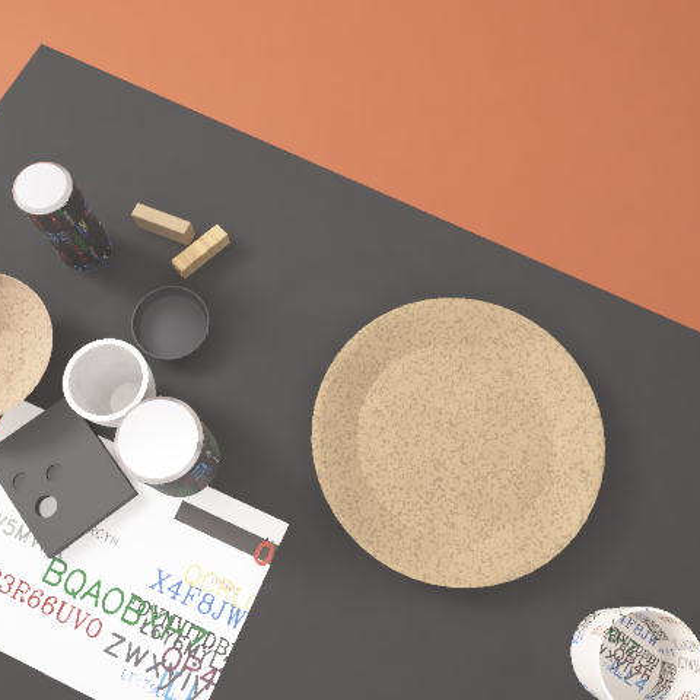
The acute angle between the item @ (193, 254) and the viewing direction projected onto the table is 42°.
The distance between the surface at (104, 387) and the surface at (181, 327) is 96 mm.
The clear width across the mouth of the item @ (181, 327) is 75 mm.
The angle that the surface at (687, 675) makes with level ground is 88°.
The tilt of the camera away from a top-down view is 17°.
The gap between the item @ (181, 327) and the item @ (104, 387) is 18 mm.
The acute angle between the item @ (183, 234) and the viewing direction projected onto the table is 74°.
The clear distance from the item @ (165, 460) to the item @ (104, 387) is 5 mm.
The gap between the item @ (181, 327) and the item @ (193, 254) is 16 mm.
